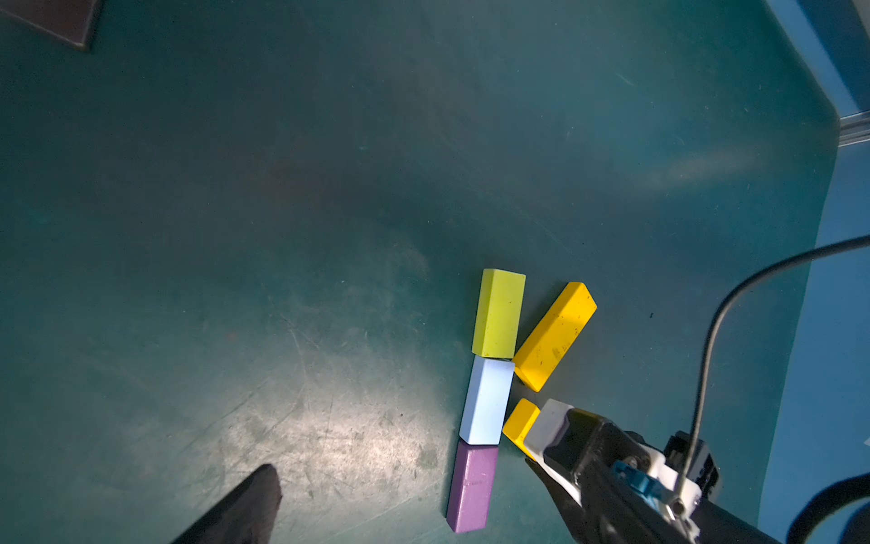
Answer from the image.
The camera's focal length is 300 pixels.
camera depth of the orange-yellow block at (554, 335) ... 24.1 centimeters.
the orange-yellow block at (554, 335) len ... 8.9 centimeters.
